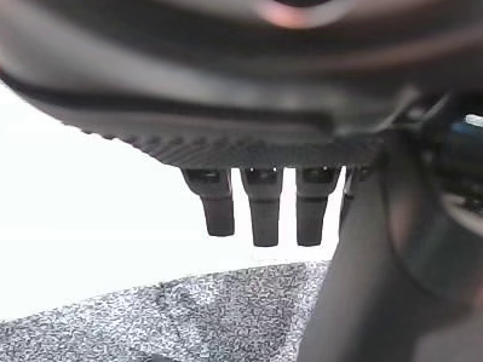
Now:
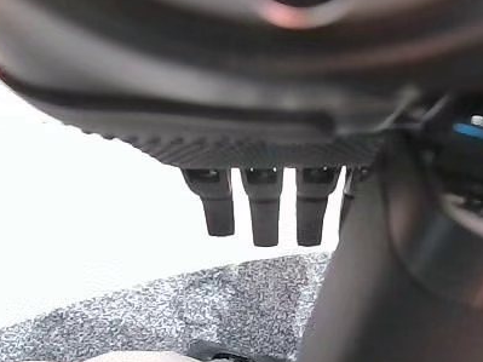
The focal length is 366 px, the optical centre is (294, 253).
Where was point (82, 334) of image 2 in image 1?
[29, 352]
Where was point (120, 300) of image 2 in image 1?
[70, 315]
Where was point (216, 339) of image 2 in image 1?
[172, 356]
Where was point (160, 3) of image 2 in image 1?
on the gripper
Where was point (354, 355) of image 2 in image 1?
on the gripper
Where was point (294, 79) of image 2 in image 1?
on the gripper
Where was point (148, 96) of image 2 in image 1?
on the gripper
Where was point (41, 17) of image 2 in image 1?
on the gripper
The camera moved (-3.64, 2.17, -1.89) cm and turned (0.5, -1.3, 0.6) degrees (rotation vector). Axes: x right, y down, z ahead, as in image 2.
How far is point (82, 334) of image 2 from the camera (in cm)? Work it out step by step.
Match in image 1: (29, 352)
Lens distortion: small
Without the rotation = (29, 352) rotated by (-0.5, 1.3, -0.6) degrees = (42, 357)
Parallax in x = 42 - 82 = -40 px
Pixels from centre = 42 - 294 = -252 px
Depth = (focal length * move right - pixels from centre * move ahead) / parallax = (366 * (-3.64) - (-252) * (-1.89)) / (-40) = (-1332.24 - 476.28) / (-40) = -1808.52 / (-40) = 45.2 cm
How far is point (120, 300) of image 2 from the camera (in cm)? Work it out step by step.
Match in image 1: (70, 315)
Lens distortion: small
Without the rotation = (70, 315) rotated by (-0.5, 1.3, -0.6) degrees = (82, 320)
Parallax in x = 82 - 120 = -38 px
Pixels from centre = 82 - 294 = -212 px
Depth = (focal length * move right - pixels from centre * move ahead) / parallax = (366 * (-3.64) - (-212) * (-1.89)) / (-38) = (-1332.24 - 400.68) / (-38) = -1732.92 / (-38) = 45.6 cm
